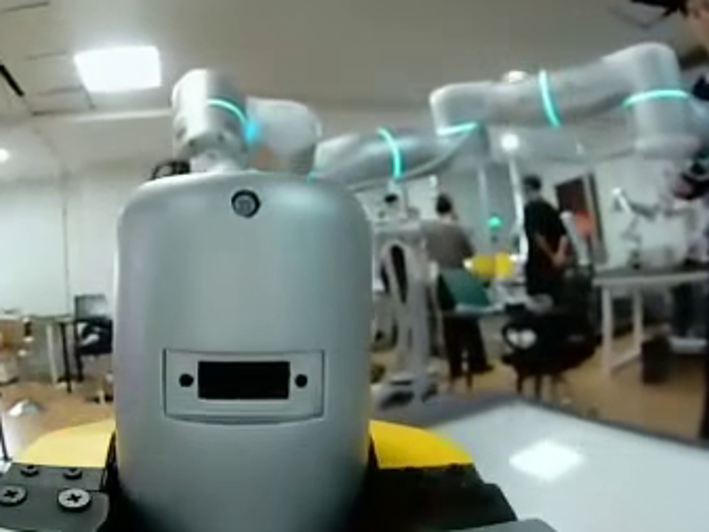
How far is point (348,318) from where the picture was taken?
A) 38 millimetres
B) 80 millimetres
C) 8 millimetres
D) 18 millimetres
B
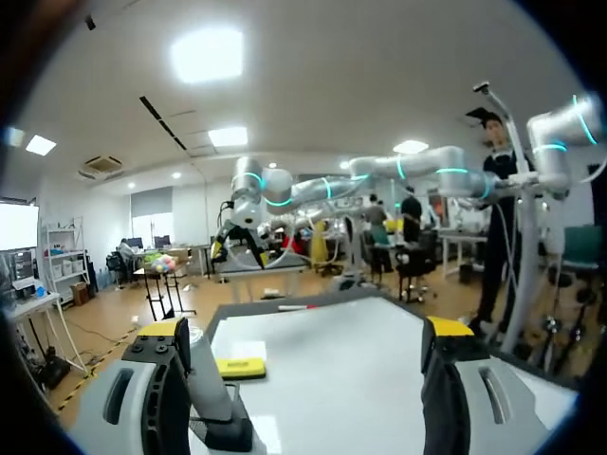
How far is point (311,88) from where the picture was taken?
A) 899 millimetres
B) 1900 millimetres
B
